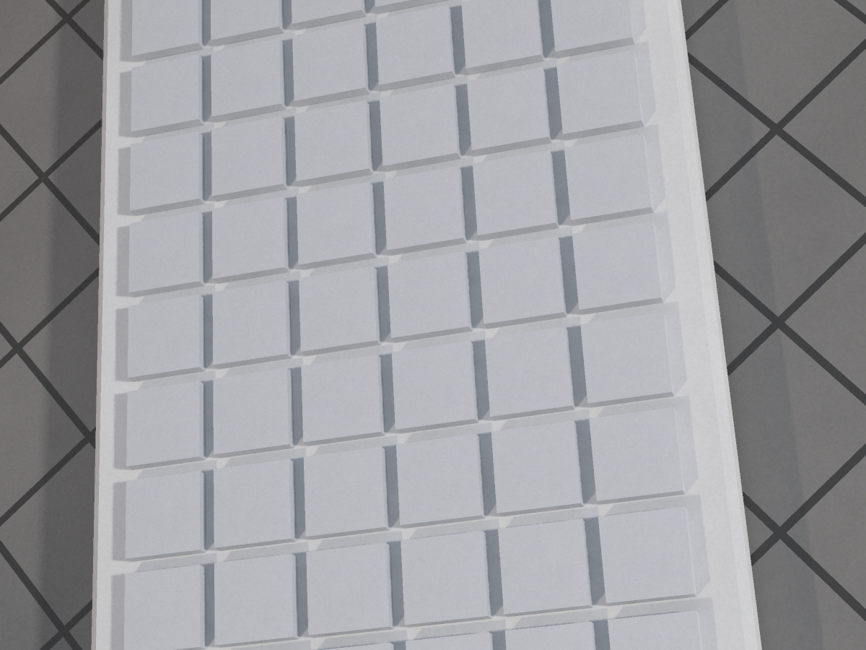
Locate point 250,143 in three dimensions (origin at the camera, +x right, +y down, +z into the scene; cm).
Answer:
(-3.9, -3.9, 35.1)

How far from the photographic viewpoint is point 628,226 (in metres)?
0.320

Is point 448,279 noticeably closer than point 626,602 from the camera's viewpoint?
No

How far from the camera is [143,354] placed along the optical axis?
0.340 metres

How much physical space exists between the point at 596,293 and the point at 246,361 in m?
0.073

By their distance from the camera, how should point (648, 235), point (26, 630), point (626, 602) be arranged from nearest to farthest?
point (626, 602) → point (648, 235) → point (26, 630)

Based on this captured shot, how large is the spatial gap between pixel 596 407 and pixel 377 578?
0.173 ft

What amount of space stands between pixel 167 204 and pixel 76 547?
75mm

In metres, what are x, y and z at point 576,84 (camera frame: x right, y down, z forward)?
(0.029, -0.049, 0.334)

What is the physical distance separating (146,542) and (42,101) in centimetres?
12.1

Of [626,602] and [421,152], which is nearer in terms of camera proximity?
[626,602]

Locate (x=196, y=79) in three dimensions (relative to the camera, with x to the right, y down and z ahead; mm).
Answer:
(-52, -54, 360)

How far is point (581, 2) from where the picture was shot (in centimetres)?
34.0

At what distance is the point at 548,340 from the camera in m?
0.317

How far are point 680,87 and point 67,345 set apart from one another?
146mm

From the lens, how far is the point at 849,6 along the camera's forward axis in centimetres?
34.2

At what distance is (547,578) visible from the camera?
0.989 ft

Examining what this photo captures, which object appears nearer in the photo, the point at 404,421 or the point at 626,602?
the point at 626,602

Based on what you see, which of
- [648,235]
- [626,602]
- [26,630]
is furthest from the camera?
[26,630]

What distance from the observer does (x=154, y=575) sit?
1.060 ft

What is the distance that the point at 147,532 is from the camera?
32.7 centimetres

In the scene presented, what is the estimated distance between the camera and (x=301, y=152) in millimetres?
346
